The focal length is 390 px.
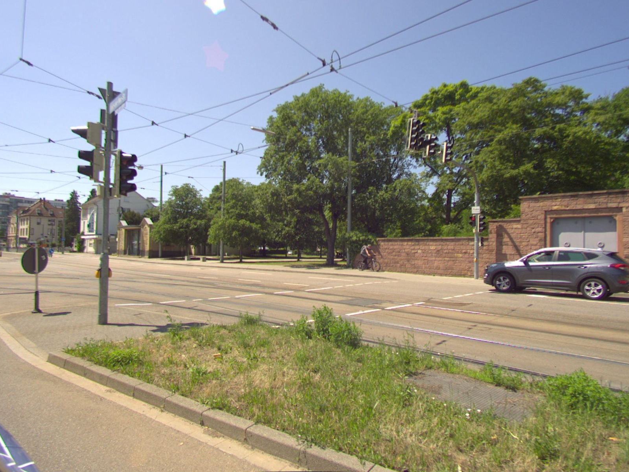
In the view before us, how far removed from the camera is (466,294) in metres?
14.3

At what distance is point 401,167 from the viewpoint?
34.0 metres

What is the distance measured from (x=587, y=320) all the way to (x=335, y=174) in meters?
19.5

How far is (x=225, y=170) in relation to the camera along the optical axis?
134 ft

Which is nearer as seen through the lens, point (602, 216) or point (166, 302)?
point (166, 302)

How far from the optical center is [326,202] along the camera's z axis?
2934 centimetres

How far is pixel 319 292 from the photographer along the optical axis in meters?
15.3

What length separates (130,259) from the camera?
5615 cm

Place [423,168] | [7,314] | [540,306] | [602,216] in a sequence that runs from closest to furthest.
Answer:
1. [7,314]
2. [540,306]
3. [602,216]
4. [423,168]

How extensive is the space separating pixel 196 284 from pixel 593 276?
15.4 meters

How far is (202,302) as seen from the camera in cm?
1174

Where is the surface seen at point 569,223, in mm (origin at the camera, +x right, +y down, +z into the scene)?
(11445, -542, 17883)

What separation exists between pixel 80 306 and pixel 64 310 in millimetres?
536

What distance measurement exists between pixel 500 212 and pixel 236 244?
24669mm

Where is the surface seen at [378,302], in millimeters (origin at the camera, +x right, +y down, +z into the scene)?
(1969, 1992, 12235)

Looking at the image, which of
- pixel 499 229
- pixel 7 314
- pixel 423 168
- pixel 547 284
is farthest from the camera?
pixel 423 168

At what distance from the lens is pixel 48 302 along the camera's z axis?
1121cm

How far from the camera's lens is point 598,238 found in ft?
56.2

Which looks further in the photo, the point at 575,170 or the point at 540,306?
the point at 575,170

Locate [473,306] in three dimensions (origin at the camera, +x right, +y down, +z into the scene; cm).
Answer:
(451, 195, 1125)

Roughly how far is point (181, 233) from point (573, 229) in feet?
130

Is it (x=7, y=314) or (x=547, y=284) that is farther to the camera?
(x=547, y=284)

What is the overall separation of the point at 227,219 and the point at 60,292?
25.3 meters
